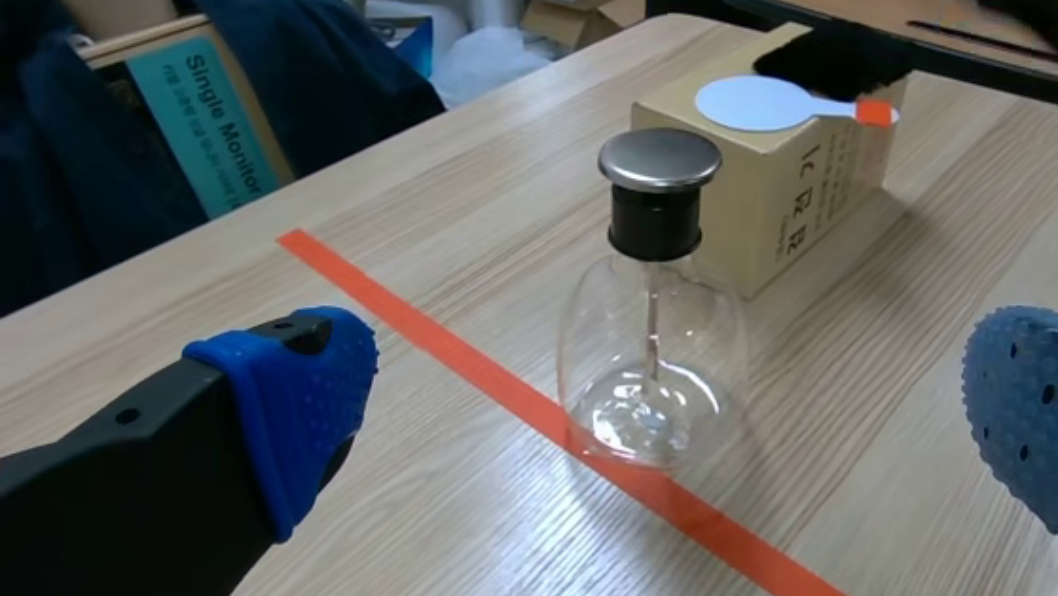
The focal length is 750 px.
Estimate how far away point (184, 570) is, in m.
0.08
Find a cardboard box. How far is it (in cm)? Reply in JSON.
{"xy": [806, 200], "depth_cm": 45.7}
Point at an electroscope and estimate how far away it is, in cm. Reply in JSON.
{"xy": [651, 323], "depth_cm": 32.8}
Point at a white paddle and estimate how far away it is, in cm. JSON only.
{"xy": [755, 105], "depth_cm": 42.5}
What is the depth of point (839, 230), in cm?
51.1
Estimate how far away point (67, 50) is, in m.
0.51
